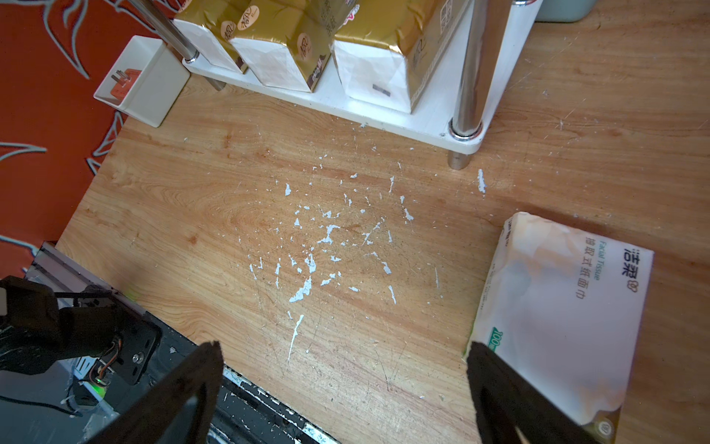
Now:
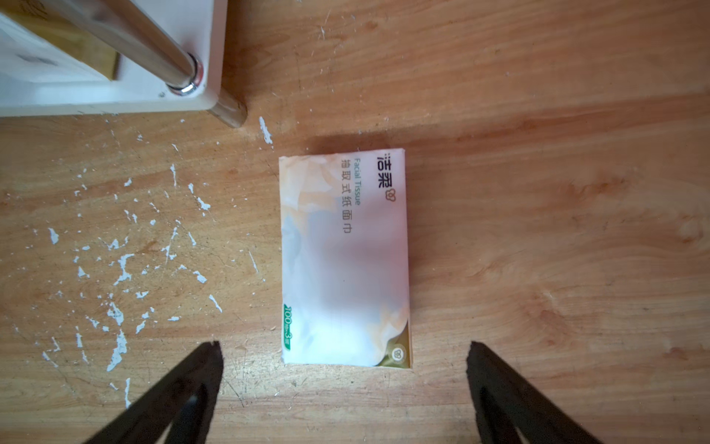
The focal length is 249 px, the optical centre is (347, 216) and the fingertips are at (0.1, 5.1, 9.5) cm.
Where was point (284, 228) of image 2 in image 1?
[508, 268]
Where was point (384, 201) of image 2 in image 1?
[624, 288]
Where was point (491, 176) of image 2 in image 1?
out of view
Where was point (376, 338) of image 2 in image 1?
[585, 402]
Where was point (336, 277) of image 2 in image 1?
[557, 330]
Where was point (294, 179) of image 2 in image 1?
[535, 234]
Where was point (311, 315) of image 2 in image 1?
[521, 350]
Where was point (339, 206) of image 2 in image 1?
[576, 273]
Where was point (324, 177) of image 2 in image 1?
[566, 244]
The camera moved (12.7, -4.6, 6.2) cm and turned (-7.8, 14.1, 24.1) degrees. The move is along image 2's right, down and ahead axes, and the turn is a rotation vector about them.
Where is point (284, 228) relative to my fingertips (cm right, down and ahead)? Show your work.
Same point in image 1: (508, 268)
Lens distortion: small
Without the rotation = (508, 268) rotated by (7.8, -14.1, -24.1) degrees = (432, 180)
Disparity in x = 432 - 284 = 148 px
Pixels from centre = 432 - 347 = 85 px
Depth = (focal length · move right - pixels from centre · move ahead) / disparity = (249 · 12.7 - 85 · 6.2) / 148 = (3162.3 - 527) / 148 = 2635.3 / 148 = 17.8 cm
Right of the camera = (x - centre x) · depth / focal length = (284 - 347) · 17.8 / 249 = -4.5 cm
Down from the camera = (y - centre y) · depth / focal length = (228 - 216) · 17.8 / 249 = 0.9 cm
Offset = (right, down, depth) - fingertips = (-4.5, 0.9, 17.8) - (0.1, 5.1, 9.5) = (-4.6, -4.2, 8.3) cm
Between the fingers? no
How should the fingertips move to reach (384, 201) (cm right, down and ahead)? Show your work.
Same point in image 1: (624, 288)
Lens distortion: small
Without the rotation = (624, 288) rotated by (7.8, -14.1, -24.1) degrees = (513, 159)
Disparity in x = 513 - 384 = 129 px
Pixels from centre = 513 - 347 = 166 px
Depth = (focal length · move right - pixels from centre · move ahead) / disparity = (249 · 12.7 - 166 · 6.2) / 129 = (3162.3 - 1029.2) / 129 = 2133.1 / 129 = 16.5 cm
Right of the camera = (x - centre x) · depth / focal length = (384 - 347) · 16.5 / 249 = 2.5 cm
Down from the camera = (y - centre y) · depth / focal length = (201 - 216) · 16.5 / 249 = -1.0 cm
Offset = (right, down, depth) - fingertips = (2.5, -1.0, 16.5) - (0.1, 5.1, 9.5) = (2.4, -6.1, 7.0) cm
Between the fingers? no
